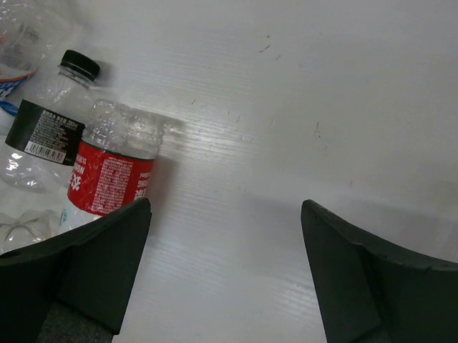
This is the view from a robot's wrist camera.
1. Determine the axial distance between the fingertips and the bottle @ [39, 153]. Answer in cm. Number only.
8.2
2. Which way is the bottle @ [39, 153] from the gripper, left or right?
left
